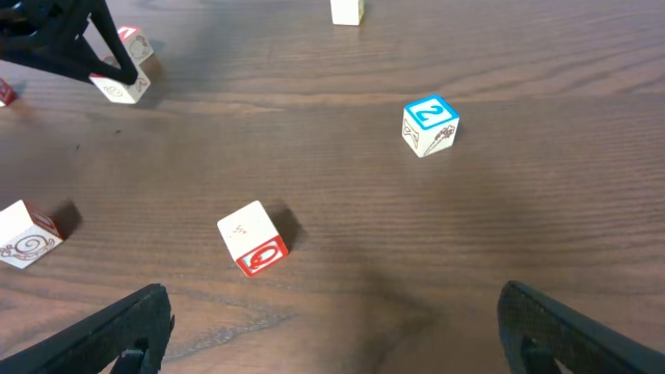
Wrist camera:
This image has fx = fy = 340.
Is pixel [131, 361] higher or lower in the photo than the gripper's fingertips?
lower

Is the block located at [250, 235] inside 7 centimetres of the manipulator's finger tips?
no

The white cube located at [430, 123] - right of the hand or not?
yes

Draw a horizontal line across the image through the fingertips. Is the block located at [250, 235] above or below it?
above

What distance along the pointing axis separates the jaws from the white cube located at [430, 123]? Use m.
roughly 0.162 metres

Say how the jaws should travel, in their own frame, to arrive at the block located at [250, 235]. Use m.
left: 0.048 metres, down: 0.042 metres and forward: 0.102 metres

